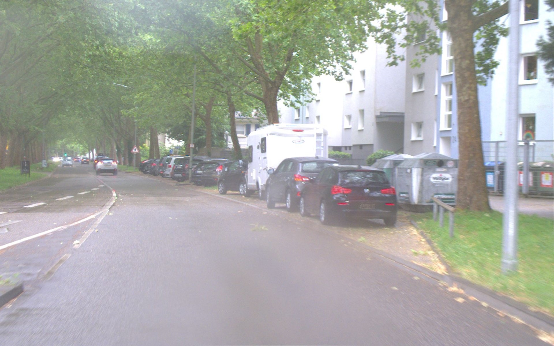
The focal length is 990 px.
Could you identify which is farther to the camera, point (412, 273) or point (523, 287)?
point (412, 273)

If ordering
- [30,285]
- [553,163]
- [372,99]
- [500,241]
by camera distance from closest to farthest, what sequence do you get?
[30,285]
[500,241]
[553,163]
[372,99]

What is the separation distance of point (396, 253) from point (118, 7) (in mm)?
28498

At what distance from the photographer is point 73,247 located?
1594cm

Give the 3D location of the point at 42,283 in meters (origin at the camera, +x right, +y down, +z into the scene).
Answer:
(-2.75, 1.34, 11.70)

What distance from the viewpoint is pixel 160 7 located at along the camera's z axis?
153 feet

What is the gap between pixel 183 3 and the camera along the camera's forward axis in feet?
156

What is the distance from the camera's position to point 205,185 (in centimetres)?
4812

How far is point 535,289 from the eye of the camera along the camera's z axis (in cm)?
1012

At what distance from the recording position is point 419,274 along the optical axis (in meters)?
12.9

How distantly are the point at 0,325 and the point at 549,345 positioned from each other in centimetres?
472

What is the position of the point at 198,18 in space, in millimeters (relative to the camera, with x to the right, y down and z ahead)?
(-3782, -7423, 48788)

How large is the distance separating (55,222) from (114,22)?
2555 centimetres

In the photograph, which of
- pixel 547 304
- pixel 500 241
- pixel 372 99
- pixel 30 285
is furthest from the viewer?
pixel 372 99

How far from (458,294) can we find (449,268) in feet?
7.97

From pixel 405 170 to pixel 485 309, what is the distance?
60.7ft

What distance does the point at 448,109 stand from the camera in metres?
50.3

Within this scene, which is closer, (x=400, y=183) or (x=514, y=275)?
(x=514, y=275)

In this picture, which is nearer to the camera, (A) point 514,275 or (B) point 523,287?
(B) point 523,287

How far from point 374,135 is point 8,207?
44669mm

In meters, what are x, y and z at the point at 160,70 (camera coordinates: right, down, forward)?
(-7.63, -6.55, 65.78)

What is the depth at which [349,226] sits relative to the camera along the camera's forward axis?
21966 millimetres

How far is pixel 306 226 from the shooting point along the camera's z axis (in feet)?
69.4
